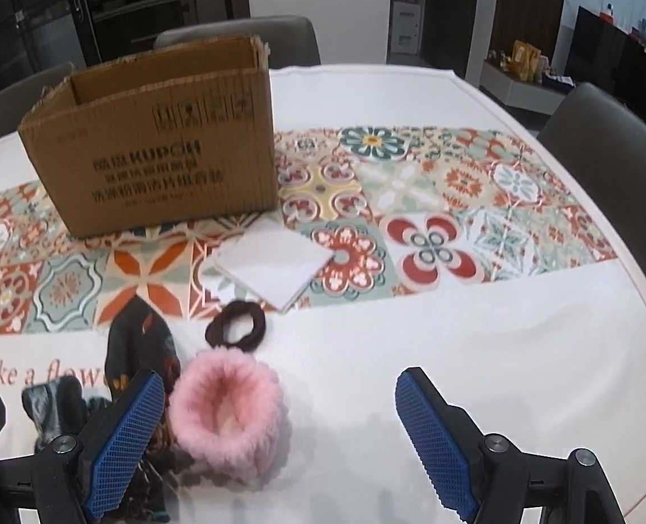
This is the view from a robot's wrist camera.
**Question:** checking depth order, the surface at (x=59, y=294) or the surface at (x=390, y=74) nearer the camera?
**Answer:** The surface at (x=59, y=294)

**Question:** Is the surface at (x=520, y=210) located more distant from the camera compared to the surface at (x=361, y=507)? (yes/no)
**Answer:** Yes

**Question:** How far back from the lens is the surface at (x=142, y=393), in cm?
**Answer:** About 9.2 cm

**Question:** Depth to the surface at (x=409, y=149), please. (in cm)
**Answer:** About 45.2 cm

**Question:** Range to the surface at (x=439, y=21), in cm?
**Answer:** About 263.9 cm

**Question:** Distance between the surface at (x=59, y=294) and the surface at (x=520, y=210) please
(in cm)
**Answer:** About 53.3 cm

